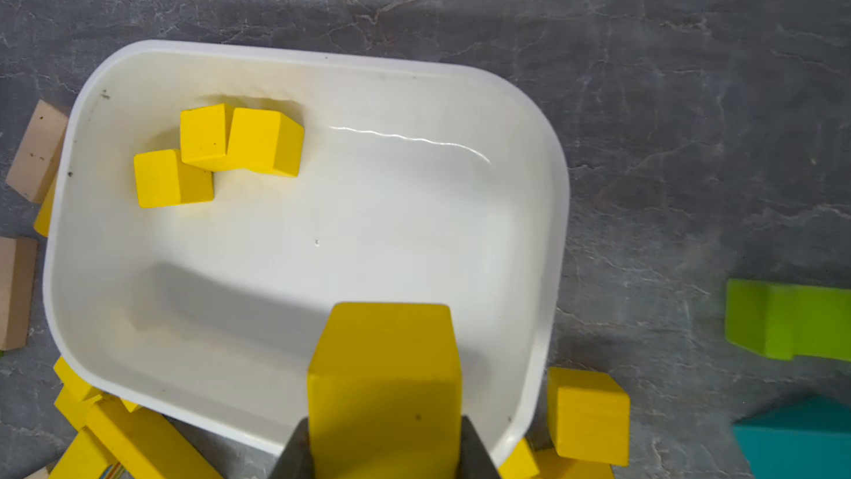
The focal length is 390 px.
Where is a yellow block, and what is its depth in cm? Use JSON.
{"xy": [384, 365], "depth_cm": 7.9}
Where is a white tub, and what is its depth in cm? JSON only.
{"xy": [423, 208], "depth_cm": 22.2}
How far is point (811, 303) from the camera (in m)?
0.172
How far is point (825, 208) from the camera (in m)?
0.182
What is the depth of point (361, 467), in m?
0.079
